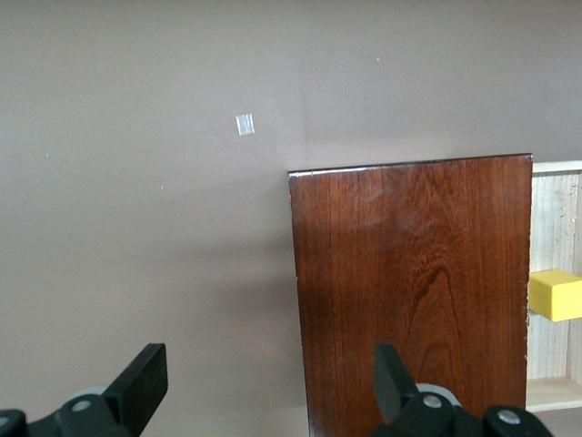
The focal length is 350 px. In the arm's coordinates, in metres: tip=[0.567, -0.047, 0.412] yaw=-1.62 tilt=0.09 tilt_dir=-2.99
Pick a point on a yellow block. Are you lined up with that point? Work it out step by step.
Yellow block: at (555, 289)
Going straight down, the gripper lands at: (282, 215)
Offset right in the picture ≈ 0.337 m
Offset up in the picture ≈ -0.073 m
Picture right, in the arm's axes = (cos(yaw), sin(yaw)) = (cos(-1.62), sin(-1.62)) = (-0.049, -0.999)
Picture up, in the arm's axes = (-sin(yaw), cos(yaw)) = (0.999, -0.049)
Move = offset right × picture right + offset up × picture up = 0.337 × (-0.049, -0.999) + (-0.073) × (0.999, -0.049) = (-0.089, -0.333) m
Goal = tip + move = (0.567, -0.047) + (-0.089, -0.333) = (0.478, -0.380) m
Distance to move = √((-0.089)² + (-0.333)²) = 0.345 m
Lined up (within 0.02 m)? 0.345 ≥ 0.02, so no
